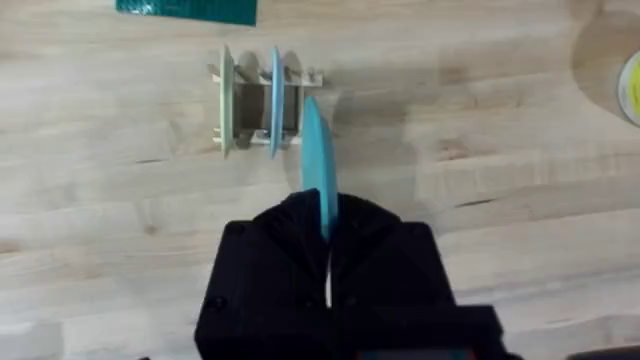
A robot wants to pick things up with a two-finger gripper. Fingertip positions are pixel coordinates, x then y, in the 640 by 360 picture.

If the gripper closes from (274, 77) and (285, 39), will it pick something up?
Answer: No

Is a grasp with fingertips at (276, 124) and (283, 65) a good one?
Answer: No

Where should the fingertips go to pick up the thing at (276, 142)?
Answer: [[264, 103], [294, 104]]

